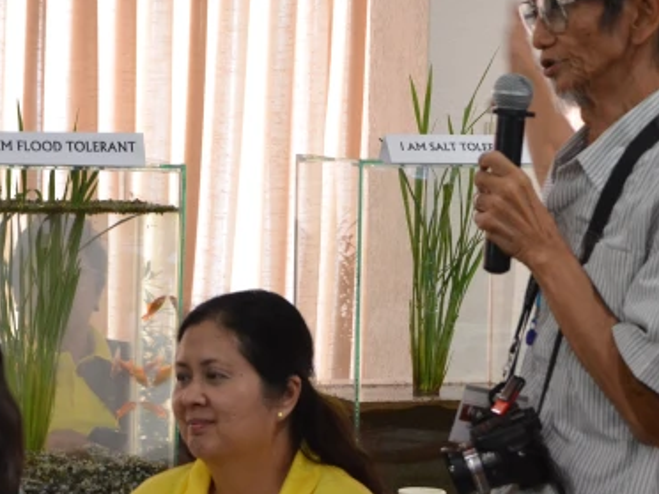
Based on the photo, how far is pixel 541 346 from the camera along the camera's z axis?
1.73 metres

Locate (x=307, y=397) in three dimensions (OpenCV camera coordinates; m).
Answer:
(-0.03, 0.24, 2.41)

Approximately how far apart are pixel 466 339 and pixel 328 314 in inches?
16.7

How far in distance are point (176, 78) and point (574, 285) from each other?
3493mm

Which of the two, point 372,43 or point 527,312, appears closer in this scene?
point 527,312

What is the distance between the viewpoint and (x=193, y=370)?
2367mm

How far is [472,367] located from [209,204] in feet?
6.16

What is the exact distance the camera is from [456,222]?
3.26m

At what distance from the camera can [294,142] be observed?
5.06 m

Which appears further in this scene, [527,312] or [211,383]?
[211,383]

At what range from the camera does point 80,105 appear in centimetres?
487

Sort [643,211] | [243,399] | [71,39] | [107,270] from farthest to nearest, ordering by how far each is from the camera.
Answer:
[71,39], [107,270], [243,399], [643,211]

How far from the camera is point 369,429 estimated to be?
3102mm

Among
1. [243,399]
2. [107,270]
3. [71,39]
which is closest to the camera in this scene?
[243,399]

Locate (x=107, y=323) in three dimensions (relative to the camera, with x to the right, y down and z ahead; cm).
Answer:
(-41, 14, 284)

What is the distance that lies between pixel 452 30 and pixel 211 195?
3.27ft

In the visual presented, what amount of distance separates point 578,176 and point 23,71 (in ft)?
11.1

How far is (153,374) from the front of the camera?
9.43 ft

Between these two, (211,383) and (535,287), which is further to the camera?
(211,383)

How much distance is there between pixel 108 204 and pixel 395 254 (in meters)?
0.73

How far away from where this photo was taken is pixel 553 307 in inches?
64.1

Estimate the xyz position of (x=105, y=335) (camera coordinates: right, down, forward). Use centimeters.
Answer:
(-42, 16, 284)

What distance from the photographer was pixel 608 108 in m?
1.73
